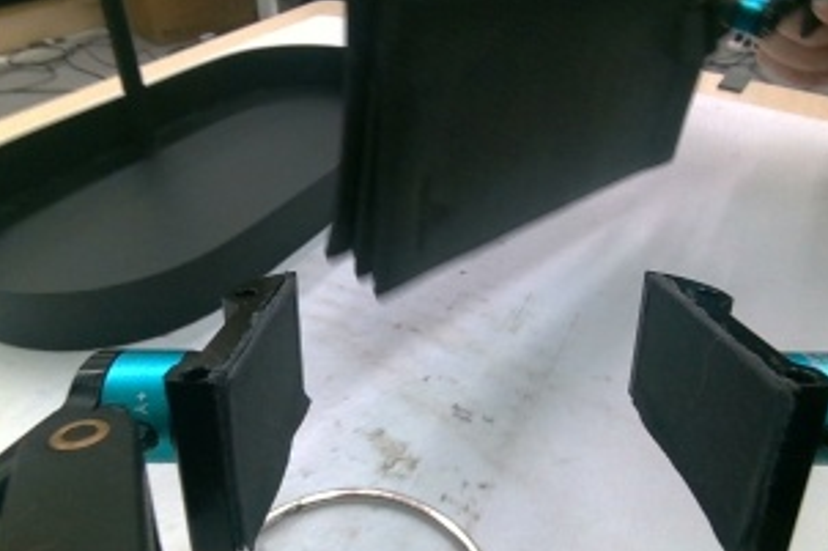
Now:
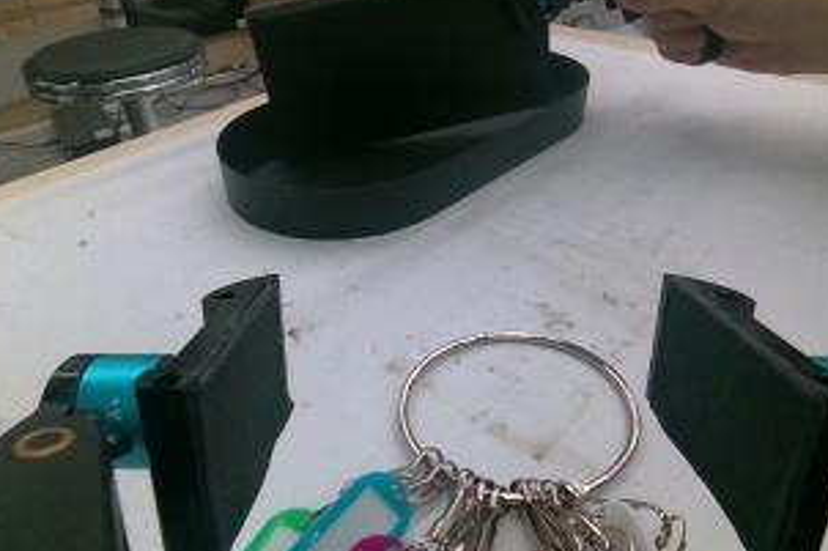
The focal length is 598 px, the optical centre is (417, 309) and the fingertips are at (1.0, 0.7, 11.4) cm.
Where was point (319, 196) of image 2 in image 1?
[74, 294]
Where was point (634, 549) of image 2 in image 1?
out of view
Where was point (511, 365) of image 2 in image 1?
[335, 548]
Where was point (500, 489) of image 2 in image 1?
out of view
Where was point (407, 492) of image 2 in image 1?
out of view
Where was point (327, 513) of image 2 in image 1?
out of view
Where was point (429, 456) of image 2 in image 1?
out of view
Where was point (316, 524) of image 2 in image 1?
out of view
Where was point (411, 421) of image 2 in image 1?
out of view
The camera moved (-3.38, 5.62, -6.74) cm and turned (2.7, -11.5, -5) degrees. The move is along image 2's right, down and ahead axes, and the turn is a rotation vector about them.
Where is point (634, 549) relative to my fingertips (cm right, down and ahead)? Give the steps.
Same point in image 1: out of view, so can't triangulate
Estimated depth ≈ 15.8 cm
Right of the camera = (x - centre x) · depth / focal length = (634 - 417) · 15.8 / 598 = 5.7 cm
Down from the camera = (y - centre y) · depth / focal length = (549 - 309) · 15.8 / 598 = 6.3 cm
Offset = (right, down, depth) - fingertips = (5.7, 6.3, 15.8) - (1.0, 0.7, 11.4) = (4.7, 5.6, 4.4) cm
Would the fingertips close on that exact spot? no
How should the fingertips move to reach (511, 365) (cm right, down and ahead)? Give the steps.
Same point in image 1: (335, 548)
Lens distortion: small
Without the rotation = (335, 548) rotated by (-2.7, 11.5, 5) degrees = (433, 576)
Disparity in y = 576 - 365 = 211 px
Pixels from centre = 576 - 309 = 267 px
Depth = (focal length · move down - pixels from centre · move ahead) / disparity = (598 · 5.62 - 267 · (-6.74)) / 211 = (3360.76 - (-1799.58)) / 211 = 5160.34 / 211 = 24.5 cm
Right of the camera = (x - centre x) · depth / focal length = (511 - 417) · 24.5 / 598 = 3.9 cm
Down from the camera = (y - centre y) · depth / focal length = (365 - 309) · 24.5 / 598 = 2.3 cm
Offset = (right, down, depth) - fingertips = (3.9, 2.3, 24.5) - (1.0, 0.7, 11.4) = (2.9, 1.6, 13.1) cm
Would the fingertips close on that exact spot? no
